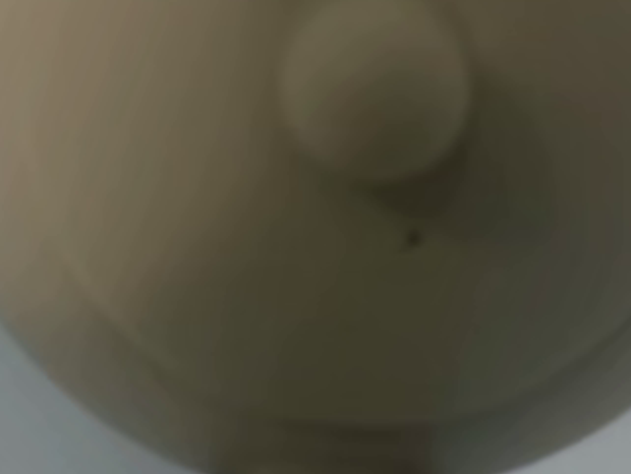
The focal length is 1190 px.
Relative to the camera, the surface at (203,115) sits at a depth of 9 cm.
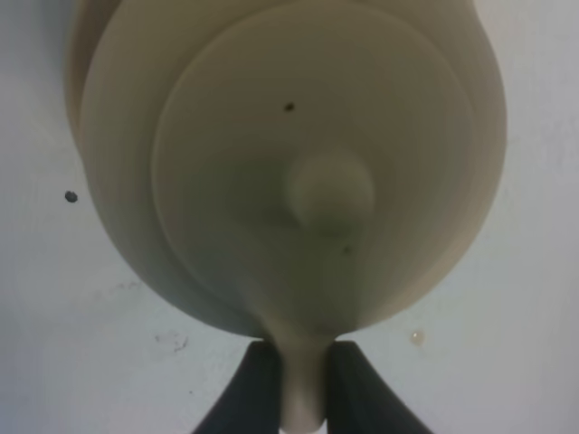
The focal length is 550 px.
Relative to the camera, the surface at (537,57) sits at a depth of 16 cm.
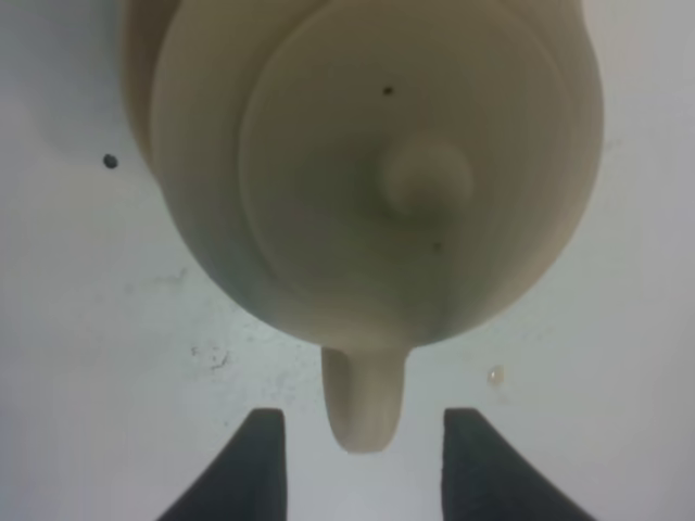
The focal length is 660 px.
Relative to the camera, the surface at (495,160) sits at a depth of 11 cm.
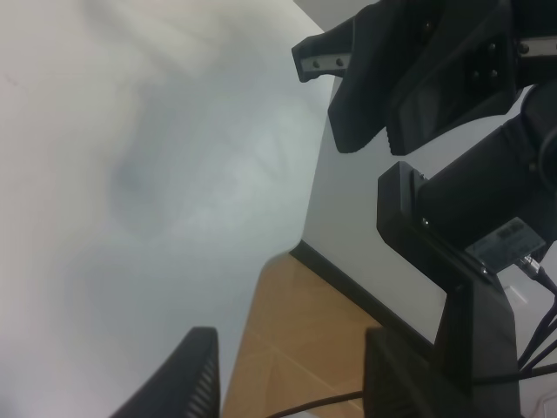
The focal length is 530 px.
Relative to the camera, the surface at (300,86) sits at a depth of 45 cm.
